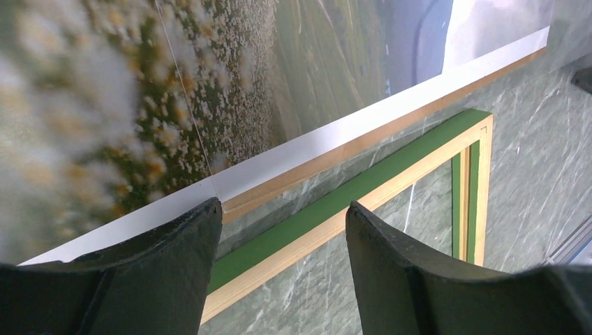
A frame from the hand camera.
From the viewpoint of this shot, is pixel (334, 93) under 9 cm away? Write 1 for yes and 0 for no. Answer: 0
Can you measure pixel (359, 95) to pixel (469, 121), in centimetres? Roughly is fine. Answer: Close to 10 cm.
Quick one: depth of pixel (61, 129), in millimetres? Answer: That's 110 mm.
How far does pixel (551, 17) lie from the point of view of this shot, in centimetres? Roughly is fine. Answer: Close to 25 cm.
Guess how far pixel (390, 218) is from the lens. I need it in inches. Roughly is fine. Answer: I'd estimate 9 in.
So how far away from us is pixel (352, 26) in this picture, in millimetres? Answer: I'd say 155 mm.
